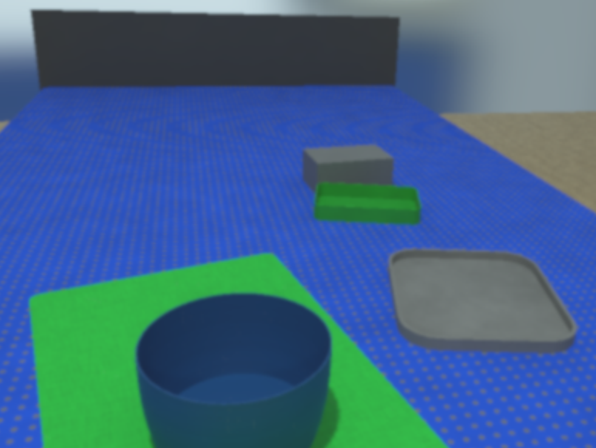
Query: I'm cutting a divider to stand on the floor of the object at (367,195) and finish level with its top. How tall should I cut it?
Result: 25 mm
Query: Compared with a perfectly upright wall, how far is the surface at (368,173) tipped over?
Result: 0 deg
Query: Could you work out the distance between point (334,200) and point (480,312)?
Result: 415 mm
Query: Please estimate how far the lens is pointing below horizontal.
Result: 23 deg
